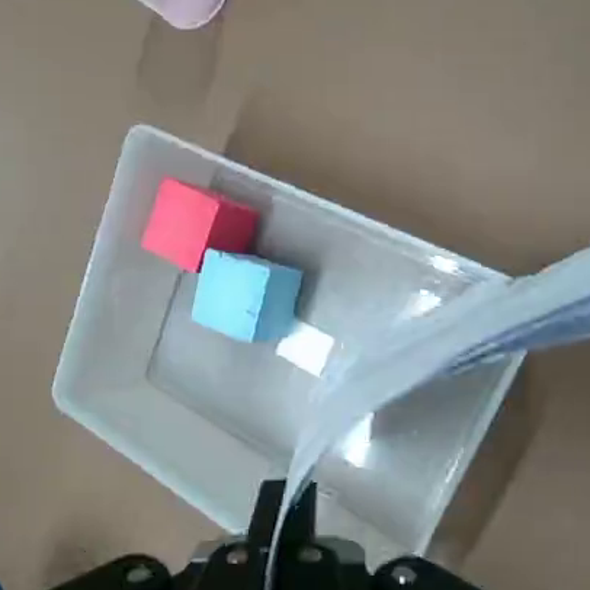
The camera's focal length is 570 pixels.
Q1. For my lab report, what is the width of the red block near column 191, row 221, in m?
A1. roughly 0.083 metres

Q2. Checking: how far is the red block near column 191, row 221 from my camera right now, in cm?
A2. roughly 44.7 centimetres

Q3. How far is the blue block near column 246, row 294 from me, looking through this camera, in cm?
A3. roughly 42.9 centimetres

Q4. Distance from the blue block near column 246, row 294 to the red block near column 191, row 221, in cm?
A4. roughly 7.7 centimetres

